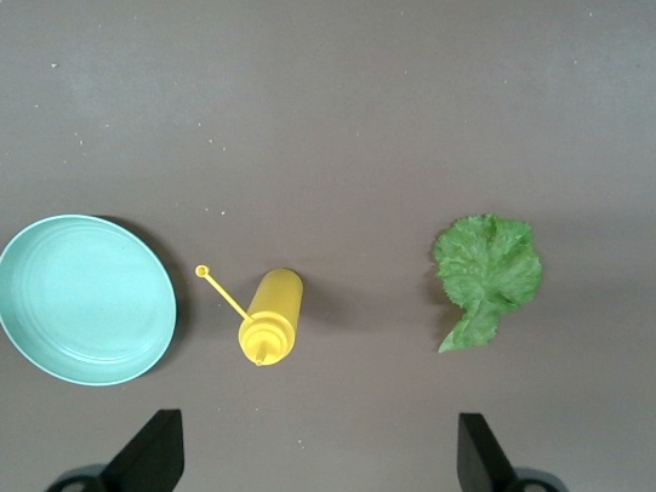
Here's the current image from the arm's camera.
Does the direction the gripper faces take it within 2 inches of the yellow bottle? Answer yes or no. No
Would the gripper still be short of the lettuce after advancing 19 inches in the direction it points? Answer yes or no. No
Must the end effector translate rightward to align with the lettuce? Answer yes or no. Yes
